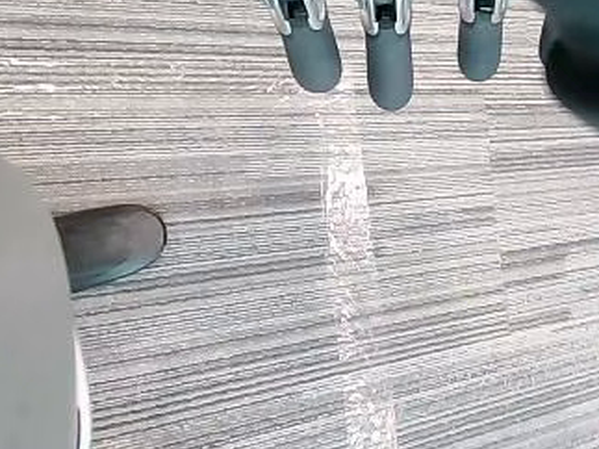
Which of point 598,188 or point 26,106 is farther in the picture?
point 598,188

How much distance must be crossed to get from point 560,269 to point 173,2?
0.528 meters

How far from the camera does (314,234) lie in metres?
0.585

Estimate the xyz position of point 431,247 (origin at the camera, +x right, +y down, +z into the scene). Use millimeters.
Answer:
(147, 26, 614)

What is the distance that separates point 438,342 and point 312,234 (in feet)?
0.617

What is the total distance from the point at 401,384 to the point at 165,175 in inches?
12.69

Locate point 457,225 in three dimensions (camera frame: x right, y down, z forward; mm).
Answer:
(180, 2, 621)

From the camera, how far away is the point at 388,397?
1.990ft

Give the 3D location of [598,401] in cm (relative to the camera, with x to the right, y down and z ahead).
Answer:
(37.6, 22.7, 67.0)

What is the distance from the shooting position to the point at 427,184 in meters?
0.611

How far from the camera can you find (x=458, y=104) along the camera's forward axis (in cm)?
61.8

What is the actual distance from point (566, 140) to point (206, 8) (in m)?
0.451

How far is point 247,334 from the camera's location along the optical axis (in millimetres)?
574

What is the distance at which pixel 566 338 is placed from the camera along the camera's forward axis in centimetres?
65.8

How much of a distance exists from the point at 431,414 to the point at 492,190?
0.854ft

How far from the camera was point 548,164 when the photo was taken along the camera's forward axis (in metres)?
0.649

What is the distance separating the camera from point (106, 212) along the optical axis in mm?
537

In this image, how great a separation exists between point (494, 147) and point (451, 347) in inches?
9.36

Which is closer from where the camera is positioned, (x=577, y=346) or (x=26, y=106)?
(x=26, y=106)

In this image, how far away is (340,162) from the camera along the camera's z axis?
0.588 meters
